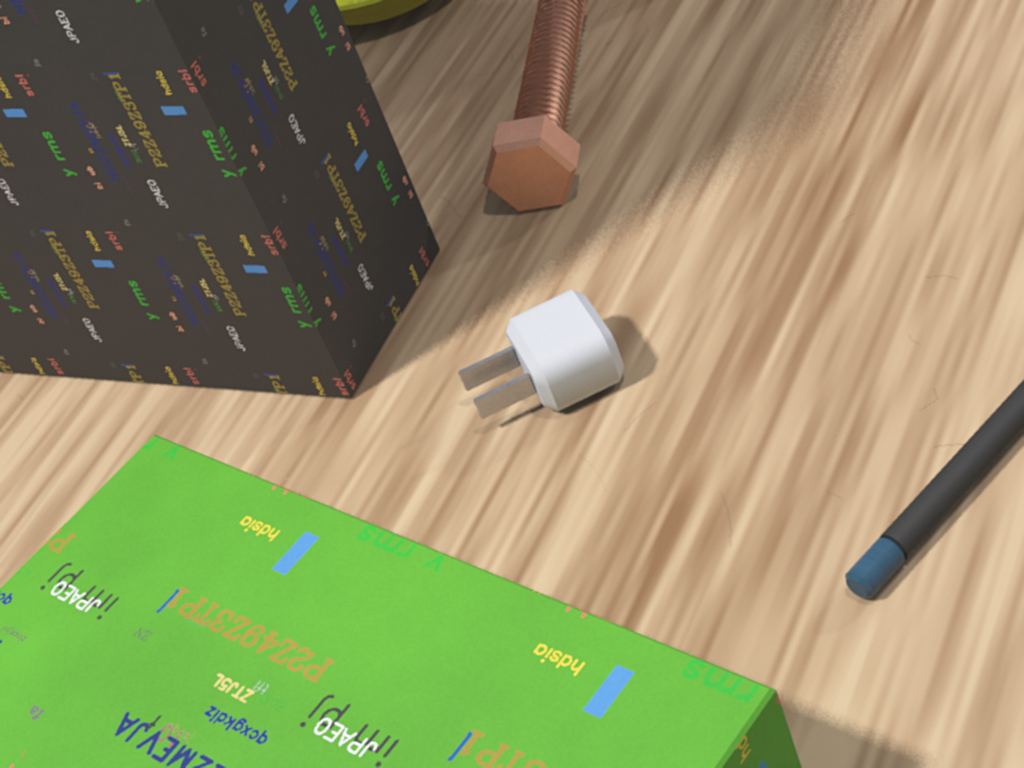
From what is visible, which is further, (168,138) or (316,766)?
(168,138)

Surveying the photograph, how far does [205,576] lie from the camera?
1.283ft

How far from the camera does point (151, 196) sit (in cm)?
45.2

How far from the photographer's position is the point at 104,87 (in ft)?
1.406

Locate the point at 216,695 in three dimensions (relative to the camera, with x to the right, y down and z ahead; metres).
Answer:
(-0.061, 0.064, 0.364)

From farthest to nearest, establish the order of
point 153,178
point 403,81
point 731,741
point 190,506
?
point 403,81 → point 153,178 → point 190,506 → point 731,741

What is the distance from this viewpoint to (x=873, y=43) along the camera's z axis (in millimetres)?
532

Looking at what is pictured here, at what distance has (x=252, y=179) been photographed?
1.435 feet

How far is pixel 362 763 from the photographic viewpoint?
340mm

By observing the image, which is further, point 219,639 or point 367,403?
point 367,403

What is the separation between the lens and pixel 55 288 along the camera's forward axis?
0.499 m

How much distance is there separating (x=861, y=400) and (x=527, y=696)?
13.1cm

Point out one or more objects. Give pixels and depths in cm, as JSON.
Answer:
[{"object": "bolt", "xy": [536, 132], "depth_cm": 50.6}]

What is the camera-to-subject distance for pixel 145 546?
40.4 cm

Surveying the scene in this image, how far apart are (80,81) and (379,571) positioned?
5.80 inches

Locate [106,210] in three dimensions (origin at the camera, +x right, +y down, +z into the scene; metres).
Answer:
(-0.106, -0.045, 0.464)

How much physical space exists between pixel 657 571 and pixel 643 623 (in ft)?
0.049

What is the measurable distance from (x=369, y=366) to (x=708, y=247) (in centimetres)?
9.9
